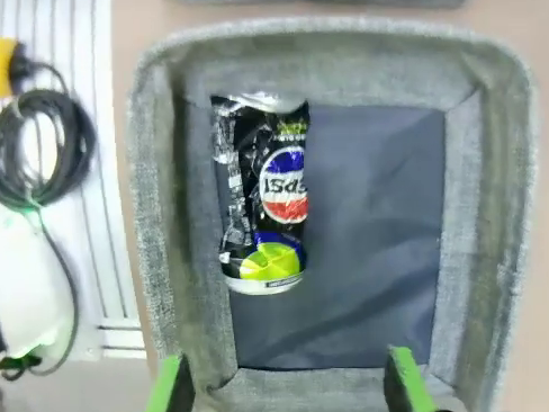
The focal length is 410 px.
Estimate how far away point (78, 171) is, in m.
0.428
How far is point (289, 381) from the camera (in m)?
0.336
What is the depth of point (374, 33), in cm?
18.3
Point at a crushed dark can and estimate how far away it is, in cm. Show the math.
Position in the image: (258, 127)
Edges: (260, 93), (264, 294)
Apparent span = √((264 - 260)² + (294 - 93)²) = 201 px
Actual span ≈ 13.6 cm
Distance from the camera = focal length · actual span / apparent span = 410 · 13.6 / 201 = 27.7 cm
